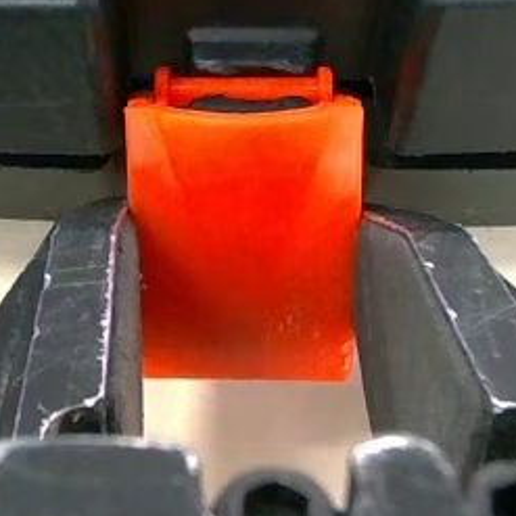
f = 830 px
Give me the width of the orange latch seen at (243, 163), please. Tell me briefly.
To grasp the orange latch seen at (243, 163), the gripper must open about 2.6 centimetres.

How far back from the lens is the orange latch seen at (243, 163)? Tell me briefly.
The range from the camera to the orange latch seen at (243, 163) is 9.3 centimetres.

